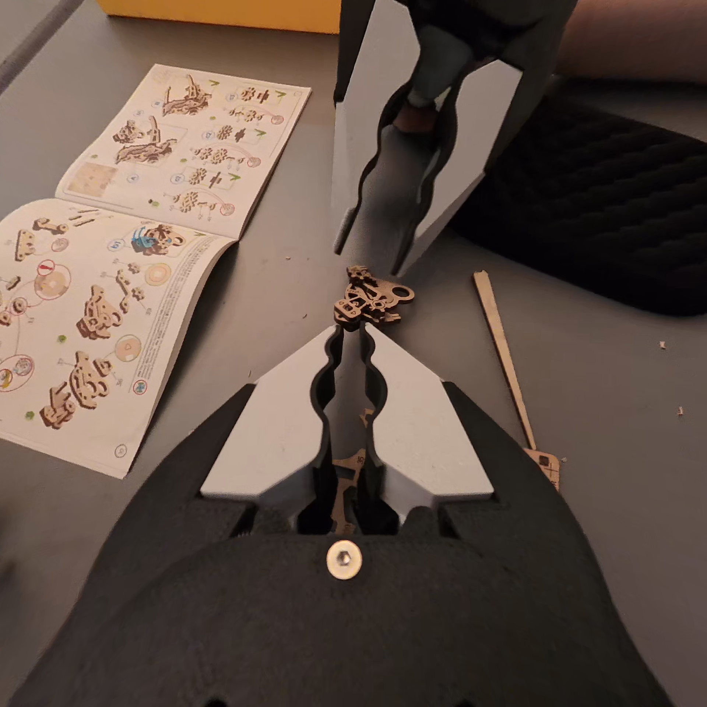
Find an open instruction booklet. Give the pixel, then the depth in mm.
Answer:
(134, 248), 178 mm

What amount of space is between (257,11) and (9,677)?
459 millimetres

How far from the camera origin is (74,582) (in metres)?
0.137

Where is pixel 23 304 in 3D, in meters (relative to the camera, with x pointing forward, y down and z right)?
(0.171, -0.028, -0.191)

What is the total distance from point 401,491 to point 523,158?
0.219 metres

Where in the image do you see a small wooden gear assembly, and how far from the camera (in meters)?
[373,298], 0.158 meters

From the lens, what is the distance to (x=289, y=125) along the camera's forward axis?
22.9cm

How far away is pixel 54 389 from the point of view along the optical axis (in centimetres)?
16.2

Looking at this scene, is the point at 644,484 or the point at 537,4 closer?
the point at 537,4

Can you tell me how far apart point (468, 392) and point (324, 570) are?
0.131 meters

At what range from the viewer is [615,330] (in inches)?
6.71

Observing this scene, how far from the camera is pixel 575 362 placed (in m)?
0.165

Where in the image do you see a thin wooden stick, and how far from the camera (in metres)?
(506, 359), 0.162 metres

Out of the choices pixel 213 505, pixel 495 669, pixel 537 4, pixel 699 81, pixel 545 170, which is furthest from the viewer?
pixel 699 81

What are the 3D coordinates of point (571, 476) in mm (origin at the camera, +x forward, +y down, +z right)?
(147, 61, 108)

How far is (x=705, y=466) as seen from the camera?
0.146 metres

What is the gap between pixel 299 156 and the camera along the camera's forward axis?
22.0 centimetres

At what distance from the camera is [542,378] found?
163 mm

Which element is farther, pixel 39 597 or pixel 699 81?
pixel 699 81

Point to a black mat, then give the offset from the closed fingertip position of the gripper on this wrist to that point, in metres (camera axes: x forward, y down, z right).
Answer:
[593, 210], offset (0.021, -0.070, 0.141)

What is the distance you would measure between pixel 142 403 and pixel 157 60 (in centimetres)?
30.7

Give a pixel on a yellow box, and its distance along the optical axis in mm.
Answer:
[214, 15], 267 mm
